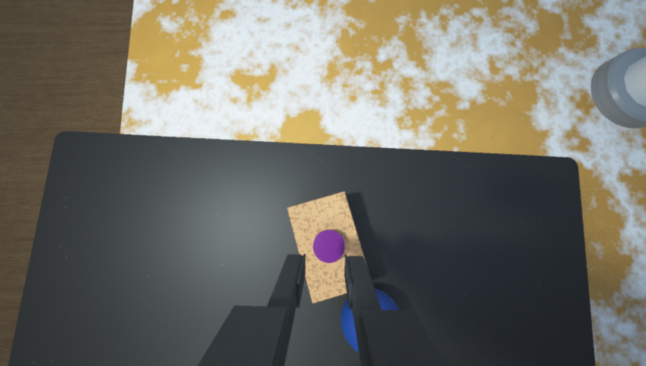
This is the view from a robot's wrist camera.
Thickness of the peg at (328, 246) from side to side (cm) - 3 centimeters
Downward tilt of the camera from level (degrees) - 82°
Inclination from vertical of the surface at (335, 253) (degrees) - 90°
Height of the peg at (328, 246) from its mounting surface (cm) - 1 centimeter
